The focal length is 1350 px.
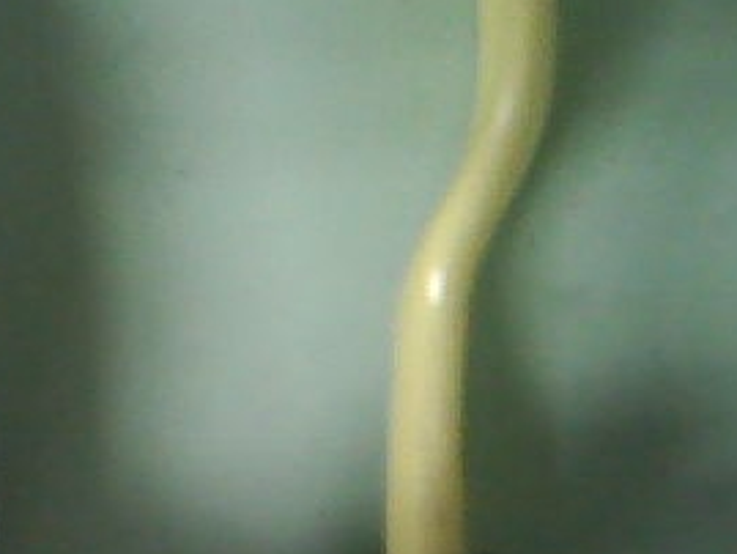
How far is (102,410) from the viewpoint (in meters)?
0.132

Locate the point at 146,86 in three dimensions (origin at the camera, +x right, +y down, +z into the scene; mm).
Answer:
(-22, -19, 133)

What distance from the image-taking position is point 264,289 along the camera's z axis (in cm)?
13.2

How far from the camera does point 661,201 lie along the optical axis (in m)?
0.128

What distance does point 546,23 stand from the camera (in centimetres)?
12.7

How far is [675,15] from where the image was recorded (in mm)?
129

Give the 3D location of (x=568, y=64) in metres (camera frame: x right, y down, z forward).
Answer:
(0.019, -0.020, 0.129)

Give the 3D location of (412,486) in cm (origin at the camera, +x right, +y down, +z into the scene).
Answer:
(0.4, 1.9, 12.1)

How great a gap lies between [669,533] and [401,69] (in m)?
0.052

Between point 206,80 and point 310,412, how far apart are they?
0.034 m

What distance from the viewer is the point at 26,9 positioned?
0.134 meters

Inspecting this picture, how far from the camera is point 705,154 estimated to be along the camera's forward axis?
0.421ft

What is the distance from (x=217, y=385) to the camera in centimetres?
13.2

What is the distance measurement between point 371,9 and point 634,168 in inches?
1.17

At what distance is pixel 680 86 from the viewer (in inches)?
5.07

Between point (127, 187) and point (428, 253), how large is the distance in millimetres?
31

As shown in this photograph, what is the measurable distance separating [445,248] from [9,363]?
0.146ft
